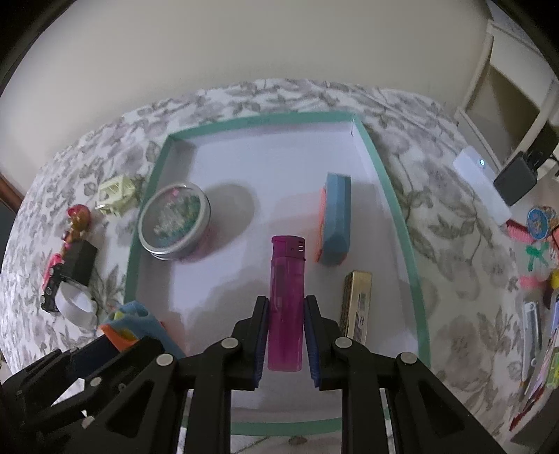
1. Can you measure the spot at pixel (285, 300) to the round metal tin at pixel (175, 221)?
4.5 in
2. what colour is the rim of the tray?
The tray's rim is pale green.
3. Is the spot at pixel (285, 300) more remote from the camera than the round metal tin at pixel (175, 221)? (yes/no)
No
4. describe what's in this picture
A gripper holds a purple object over a green-rimmed tray with a round tin and a few small items in it, on a floral cloth with more small items around it.
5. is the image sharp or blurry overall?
Mostly sharp and evenly lit.
